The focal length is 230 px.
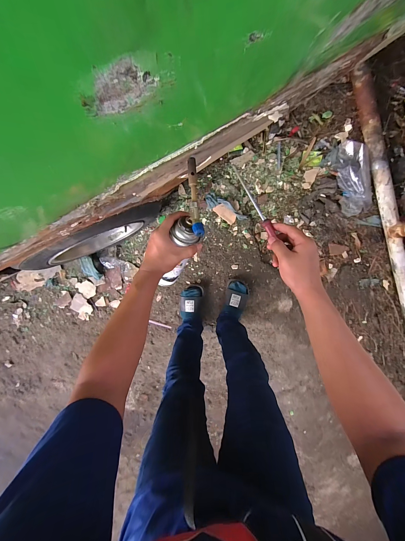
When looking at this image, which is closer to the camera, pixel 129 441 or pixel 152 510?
pixel 152 510

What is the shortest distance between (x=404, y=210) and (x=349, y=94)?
1.649ft

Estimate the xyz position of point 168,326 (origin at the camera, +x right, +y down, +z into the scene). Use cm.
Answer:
(-17.5, 28.5, 115.1)

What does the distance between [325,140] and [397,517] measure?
1.081m

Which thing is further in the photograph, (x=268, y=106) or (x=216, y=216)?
(x=216, y=216)

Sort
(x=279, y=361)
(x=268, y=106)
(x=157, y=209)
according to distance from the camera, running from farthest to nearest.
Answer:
(x=279, y=361) → (x=157, y=209) → (x=268, y=106)

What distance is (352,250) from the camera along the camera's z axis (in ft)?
3.276

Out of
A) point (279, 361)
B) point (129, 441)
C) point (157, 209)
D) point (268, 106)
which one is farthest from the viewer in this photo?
point (129, 441)

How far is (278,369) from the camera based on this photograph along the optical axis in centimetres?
117.1

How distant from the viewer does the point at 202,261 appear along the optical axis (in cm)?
106.2

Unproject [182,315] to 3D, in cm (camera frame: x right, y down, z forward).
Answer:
(-9.4, 21.2, 107.7)

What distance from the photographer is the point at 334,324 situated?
34.4 centimetres

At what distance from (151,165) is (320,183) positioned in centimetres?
83.1

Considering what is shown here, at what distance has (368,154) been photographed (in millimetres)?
863

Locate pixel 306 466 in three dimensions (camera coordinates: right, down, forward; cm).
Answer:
(59.7, 112.4, 130.0)

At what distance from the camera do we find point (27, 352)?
3.957ft

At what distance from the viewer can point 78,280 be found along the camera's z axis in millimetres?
1129

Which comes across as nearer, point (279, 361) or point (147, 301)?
point (147, 301)

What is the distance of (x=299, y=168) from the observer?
3.155 ft

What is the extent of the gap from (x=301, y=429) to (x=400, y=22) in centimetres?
154.9

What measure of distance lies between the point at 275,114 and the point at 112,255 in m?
0.884

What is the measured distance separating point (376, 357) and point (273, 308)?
0.555 meters

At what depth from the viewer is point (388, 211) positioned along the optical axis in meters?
0.896
